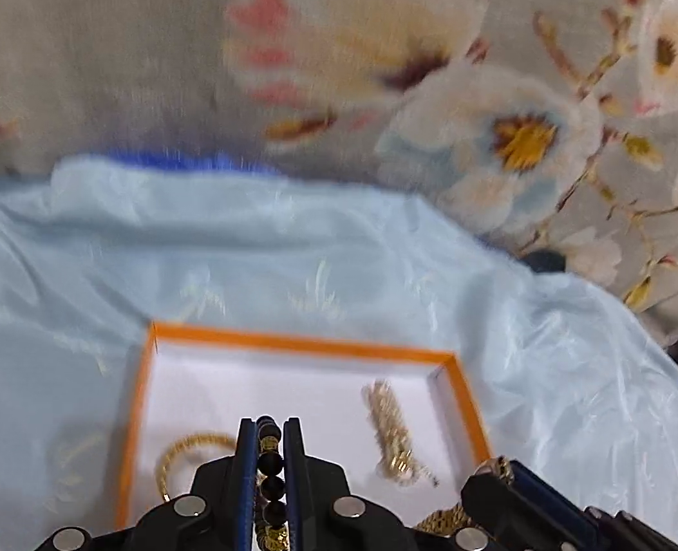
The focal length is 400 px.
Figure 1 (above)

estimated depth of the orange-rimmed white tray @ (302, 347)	9in
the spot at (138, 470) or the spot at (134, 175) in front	the spot at (138, 470)
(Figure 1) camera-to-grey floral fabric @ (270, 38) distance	9in
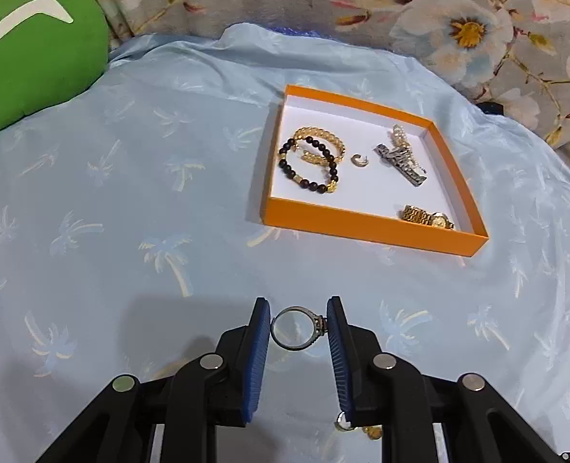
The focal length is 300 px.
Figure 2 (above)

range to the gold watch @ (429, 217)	10in
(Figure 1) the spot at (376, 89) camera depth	11in
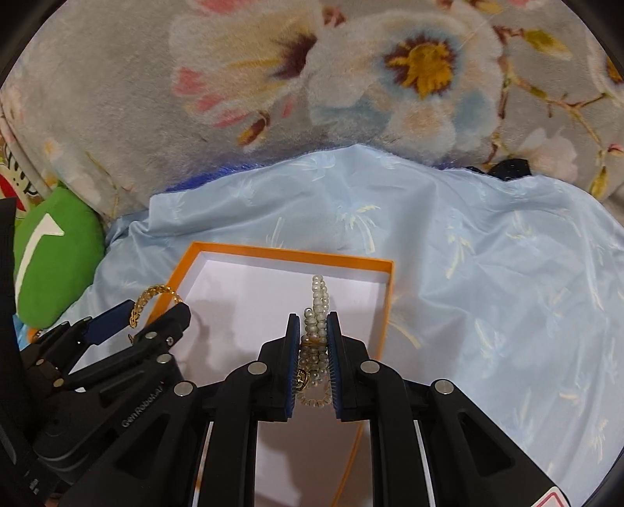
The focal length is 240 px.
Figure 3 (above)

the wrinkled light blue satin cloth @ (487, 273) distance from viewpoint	7in
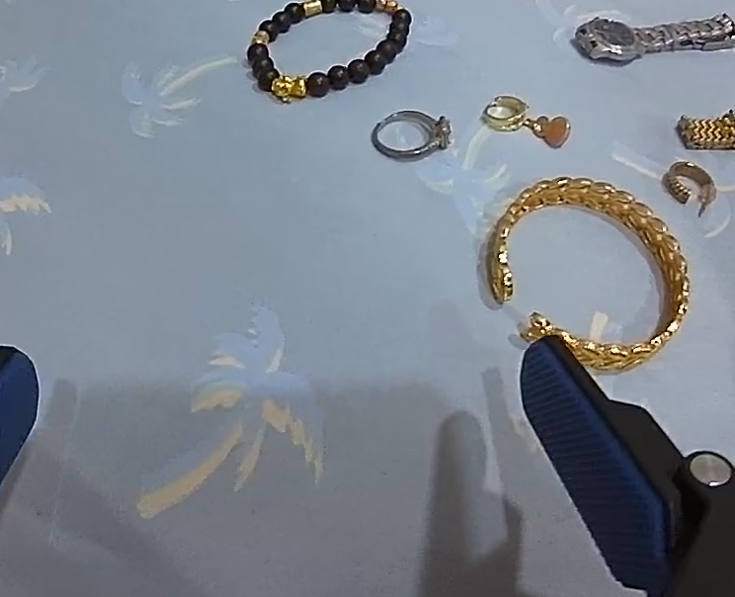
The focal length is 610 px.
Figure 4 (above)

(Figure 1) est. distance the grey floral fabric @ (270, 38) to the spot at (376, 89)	3in
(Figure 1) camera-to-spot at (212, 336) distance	9in
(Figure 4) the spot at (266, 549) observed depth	5in
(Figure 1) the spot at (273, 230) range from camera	11in
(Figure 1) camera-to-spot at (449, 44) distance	10in
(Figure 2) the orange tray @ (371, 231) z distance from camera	9in
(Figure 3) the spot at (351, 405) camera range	2in
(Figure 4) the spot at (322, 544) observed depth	5in
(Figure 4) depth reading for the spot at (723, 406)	6in
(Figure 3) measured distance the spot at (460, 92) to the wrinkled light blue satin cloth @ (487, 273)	7in
